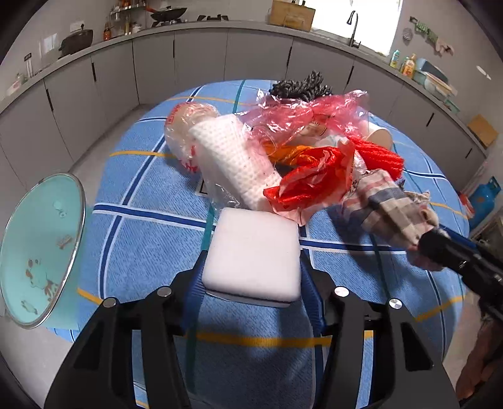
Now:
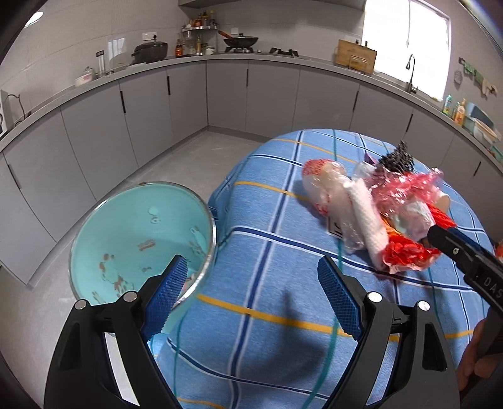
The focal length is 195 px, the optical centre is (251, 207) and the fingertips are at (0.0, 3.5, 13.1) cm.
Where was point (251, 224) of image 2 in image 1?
[105, 199]
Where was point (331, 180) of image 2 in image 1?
[186, 125]
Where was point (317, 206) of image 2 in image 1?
[182, 163]
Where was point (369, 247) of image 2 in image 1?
[250, 206]
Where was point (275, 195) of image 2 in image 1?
[140, 160]
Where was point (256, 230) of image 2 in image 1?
[108, 205]
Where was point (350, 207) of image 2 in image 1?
[206, 154]
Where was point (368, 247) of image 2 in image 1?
[249, 206]
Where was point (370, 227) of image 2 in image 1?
[239, 178]
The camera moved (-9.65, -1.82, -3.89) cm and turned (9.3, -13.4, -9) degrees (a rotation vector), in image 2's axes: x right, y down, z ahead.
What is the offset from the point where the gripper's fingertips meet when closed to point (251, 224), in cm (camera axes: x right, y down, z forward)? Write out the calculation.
In image 1: (105, 199)
Lens distortion: too large to triangulate
Estimated depth ≈ 20.8 cm
Right of the camera = (x - centre x) * depth / focal length = (251 - 251) * 20.8 / 195 = 0.0 cm
Down from the camera = (y - centre y) * depth / focal length = (224 - 207) * 20.8 / 195 = 1.8 cm
From the fingertips = (right, down, depth) - fingertips = (0.0, 1.8, 20.8) - (0.0, 3.5, 13.1) = (0.0, -1.7, 7.7) cm
Is that point where the fingertips would close? no
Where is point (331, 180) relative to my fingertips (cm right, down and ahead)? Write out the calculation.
In image 1: (186, 125)
Lens distortion: too large to triangulate
Estimated depth ≈ 20.6 cm
Right of the camera ≈ 9.0 cm
Down from the camera ≈ -3.1 cm
From the fingertips = (right, down, depth) - fingertips = (9.0, -3.1, 20.6) - (0.0, 3.5, 13.1) = (9.0, -6.6, 7.5) cm
Is that point where the fingertips would close? no
